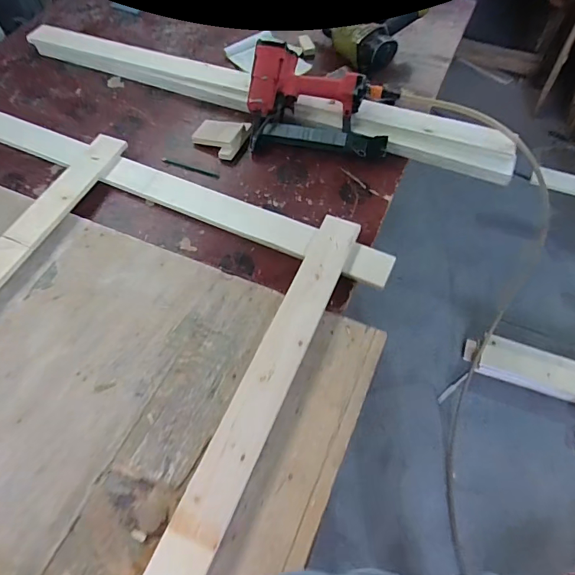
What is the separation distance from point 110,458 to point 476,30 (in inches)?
93.48

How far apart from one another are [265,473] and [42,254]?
1.921 feet

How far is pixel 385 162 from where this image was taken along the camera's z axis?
920mm

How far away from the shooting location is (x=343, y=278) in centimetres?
76.8

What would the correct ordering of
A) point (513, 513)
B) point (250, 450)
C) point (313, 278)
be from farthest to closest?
point (513, 513)
point (313, 278)
point (250, 450)

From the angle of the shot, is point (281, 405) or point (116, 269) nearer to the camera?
point (281, 405)

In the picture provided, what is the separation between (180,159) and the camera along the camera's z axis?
0.935 meters

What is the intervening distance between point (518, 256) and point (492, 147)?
2.333 feet

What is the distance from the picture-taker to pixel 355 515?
44.97 inches

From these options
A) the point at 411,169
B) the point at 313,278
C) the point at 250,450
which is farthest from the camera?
the point at 411,169

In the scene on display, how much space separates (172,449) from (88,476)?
12.3cm

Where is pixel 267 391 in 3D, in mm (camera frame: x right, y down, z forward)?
(-31, 158, 637)

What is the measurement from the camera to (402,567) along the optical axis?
41.41 inches

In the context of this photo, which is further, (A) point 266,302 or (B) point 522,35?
(B) point 522,35

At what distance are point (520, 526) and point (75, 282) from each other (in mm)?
1258

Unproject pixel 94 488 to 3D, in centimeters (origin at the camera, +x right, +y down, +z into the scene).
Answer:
(-27.5, 28.7, 59.6)

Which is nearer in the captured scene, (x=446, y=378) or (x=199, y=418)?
(x=199, y=418)

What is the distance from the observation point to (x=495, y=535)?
111.0cm

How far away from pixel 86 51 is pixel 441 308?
4.342 ft

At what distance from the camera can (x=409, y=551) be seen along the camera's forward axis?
1060 millimetres

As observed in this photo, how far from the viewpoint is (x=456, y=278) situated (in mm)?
1551

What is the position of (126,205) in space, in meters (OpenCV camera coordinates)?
(-0.341, -0.173, 0.883)

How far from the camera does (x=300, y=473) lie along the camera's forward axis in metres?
0.601
